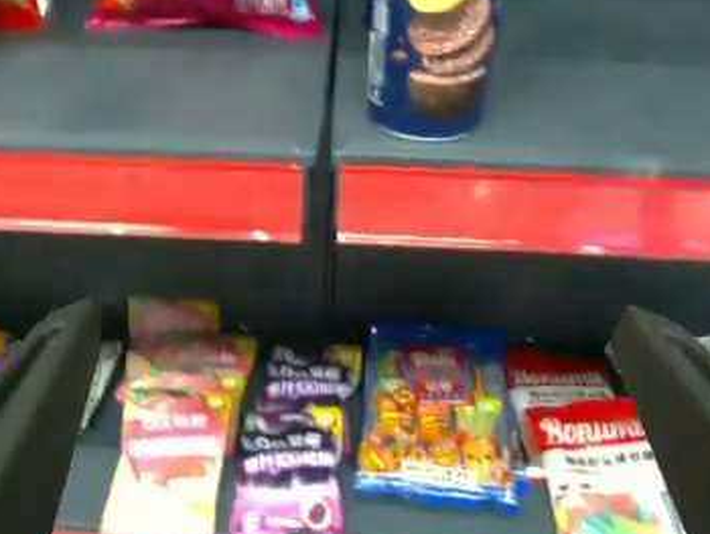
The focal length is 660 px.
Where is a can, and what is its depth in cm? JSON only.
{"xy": [437, 17], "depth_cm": 31.0}
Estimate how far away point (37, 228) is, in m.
0.348
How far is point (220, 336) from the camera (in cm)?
81.2
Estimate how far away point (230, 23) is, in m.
0.466
